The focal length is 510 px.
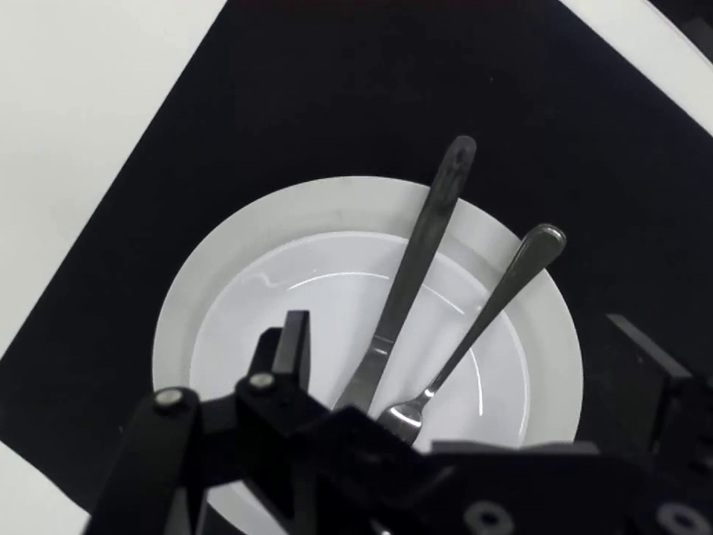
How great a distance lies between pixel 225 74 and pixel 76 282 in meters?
0.158

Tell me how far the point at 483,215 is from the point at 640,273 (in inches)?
3.76

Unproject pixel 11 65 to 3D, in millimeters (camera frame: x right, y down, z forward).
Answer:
(-196, -115, 285)

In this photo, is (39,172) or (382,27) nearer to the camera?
(382,27)

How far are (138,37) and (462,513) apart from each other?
0.952 ft

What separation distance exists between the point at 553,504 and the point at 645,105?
0.243 metres

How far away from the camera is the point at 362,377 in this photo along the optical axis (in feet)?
0.936

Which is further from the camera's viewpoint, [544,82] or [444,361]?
[444,361]

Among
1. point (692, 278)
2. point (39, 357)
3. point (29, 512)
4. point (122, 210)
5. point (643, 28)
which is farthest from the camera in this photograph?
point (29, 512)

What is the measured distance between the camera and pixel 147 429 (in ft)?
0.322

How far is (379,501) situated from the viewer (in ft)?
0.255

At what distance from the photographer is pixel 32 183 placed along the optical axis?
30.0cm

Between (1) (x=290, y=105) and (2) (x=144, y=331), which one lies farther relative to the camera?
(2) (x=144, y=331)

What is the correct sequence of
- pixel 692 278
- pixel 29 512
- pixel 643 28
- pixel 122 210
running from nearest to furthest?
pixel 643 28 → pixel 692 278 → pixel 122 210 → pixel 29 512

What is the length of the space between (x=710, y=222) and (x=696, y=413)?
0.206m

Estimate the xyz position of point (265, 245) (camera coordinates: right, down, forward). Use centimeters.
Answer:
(-5.0, -1.2, 27.6)

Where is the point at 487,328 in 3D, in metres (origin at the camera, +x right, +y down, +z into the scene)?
(0.072, 0.034, 0.282)

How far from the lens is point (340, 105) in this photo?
10.69 inches

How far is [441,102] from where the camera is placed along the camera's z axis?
26.6 centimetres

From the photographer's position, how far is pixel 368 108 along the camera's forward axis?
0.271 metres

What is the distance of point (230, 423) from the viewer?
0.366ft

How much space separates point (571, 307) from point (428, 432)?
109 millimetres

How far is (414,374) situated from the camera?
0.969ft
